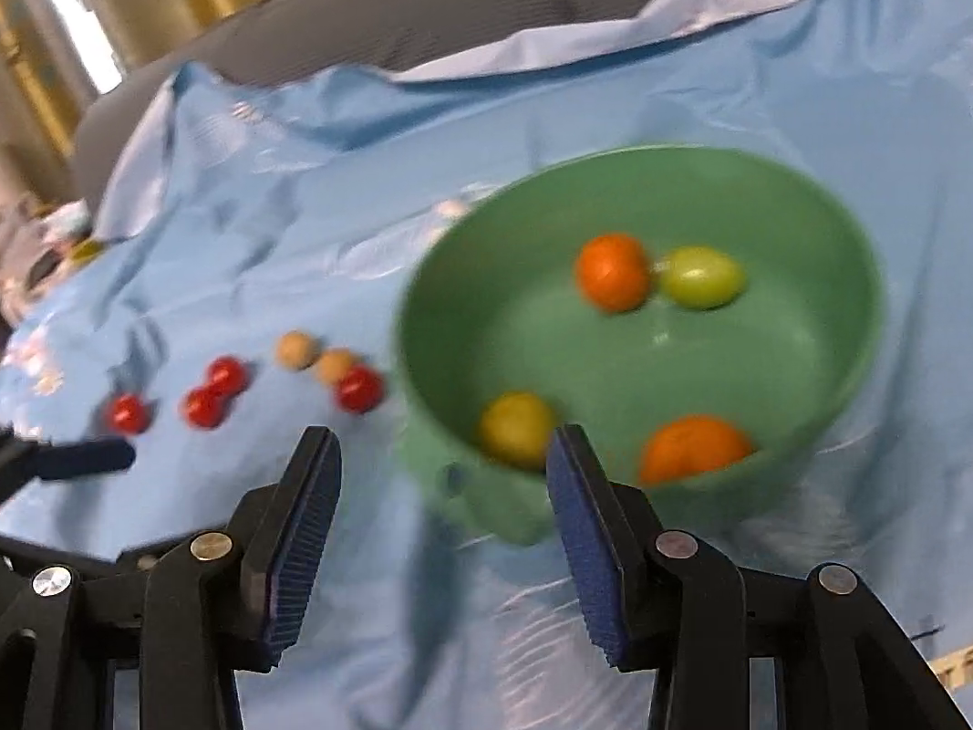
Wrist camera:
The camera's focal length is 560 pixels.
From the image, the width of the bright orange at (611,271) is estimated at 4.1 centimeters.
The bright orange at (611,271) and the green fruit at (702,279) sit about 4.8 centimeters from each other.
